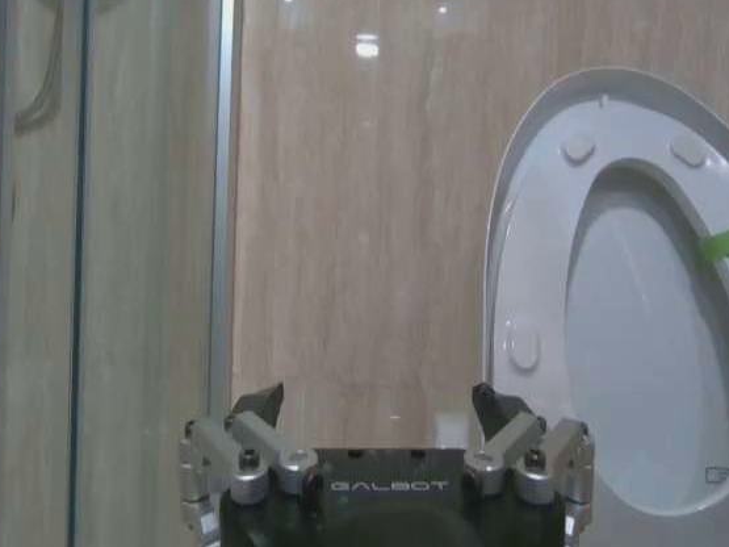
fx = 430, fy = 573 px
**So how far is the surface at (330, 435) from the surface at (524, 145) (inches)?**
20

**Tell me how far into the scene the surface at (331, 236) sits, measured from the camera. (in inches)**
32

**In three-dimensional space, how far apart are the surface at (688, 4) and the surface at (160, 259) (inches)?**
39

